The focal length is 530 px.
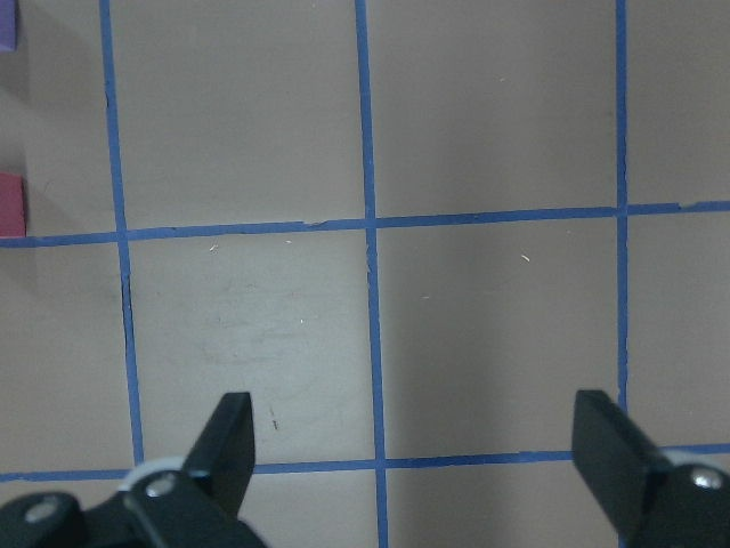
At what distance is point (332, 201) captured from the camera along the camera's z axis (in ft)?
1.670

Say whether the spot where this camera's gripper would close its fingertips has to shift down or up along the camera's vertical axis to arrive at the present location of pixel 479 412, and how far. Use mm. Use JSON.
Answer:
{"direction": "down", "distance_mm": 99}

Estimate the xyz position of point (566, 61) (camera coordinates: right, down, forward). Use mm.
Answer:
(179, -197, 497)

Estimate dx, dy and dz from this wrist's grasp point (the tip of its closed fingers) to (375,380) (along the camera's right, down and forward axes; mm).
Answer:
(-10, 67, 362)

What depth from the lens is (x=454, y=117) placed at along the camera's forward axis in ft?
1.647

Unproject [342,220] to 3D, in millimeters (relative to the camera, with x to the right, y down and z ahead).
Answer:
(-30, -49, 510)

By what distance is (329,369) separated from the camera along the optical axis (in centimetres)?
52.1

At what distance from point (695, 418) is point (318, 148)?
451 mm

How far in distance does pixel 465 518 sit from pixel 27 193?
533 mm

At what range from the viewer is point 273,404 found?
20.65 inches

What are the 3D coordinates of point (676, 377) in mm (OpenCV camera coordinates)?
(295, 102, 519)

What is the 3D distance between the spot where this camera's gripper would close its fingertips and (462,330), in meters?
0.366

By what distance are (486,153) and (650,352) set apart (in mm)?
250

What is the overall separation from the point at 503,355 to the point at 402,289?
118mm

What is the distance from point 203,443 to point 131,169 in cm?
45.8

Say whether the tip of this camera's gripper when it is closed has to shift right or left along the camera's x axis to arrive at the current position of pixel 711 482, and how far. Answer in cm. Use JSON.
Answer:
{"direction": "right", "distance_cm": 4.9}

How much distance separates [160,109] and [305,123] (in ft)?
0.452

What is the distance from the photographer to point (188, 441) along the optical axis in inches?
20.80

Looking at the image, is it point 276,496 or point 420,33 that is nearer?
point 420,33

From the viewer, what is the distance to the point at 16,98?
0.504 m

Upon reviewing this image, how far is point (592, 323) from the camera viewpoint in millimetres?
515

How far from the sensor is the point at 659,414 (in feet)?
1.713

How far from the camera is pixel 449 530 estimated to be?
53.3 centimetres
